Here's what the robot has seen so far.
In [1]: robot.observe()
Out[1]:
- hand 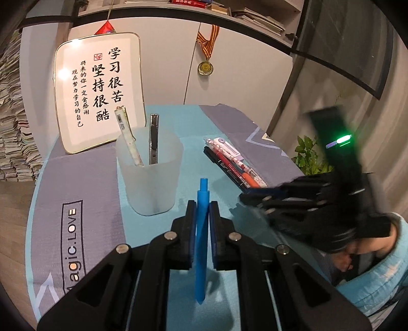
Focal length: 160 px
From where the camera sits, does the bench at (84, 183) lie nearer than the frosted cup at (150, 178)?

no

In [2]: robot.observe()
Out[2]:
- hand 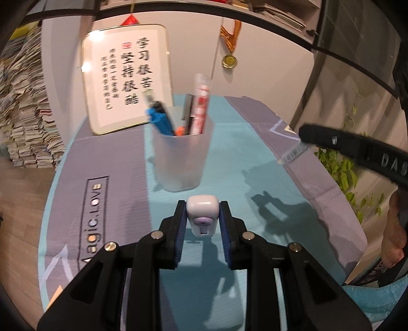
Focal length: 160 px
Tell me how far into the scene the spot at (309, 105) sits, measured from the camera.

about 72.4 centimeters

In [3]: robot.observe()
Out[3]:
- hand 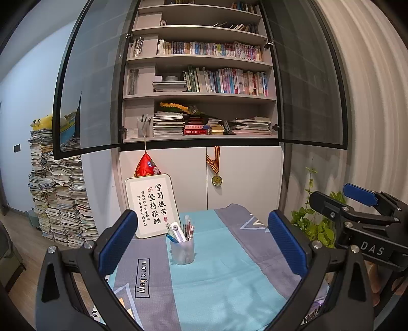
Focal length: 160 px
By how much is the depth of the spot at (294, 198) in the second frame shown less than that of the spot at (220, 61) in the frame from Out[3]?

64.4 centimeters

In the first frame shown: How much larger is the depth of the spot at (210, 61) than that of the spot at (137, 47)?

about 28.9 centimeters

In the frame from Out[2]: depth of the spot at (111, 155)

about 23.6 centimeters

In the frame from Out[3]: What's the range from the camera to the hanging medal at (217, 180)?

about 91.2 centimeters

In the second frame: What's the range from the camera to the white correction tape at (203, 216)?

about 10.9 centimeters

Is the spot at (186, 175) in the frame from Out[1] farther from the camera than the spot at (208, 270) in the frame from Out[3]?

no

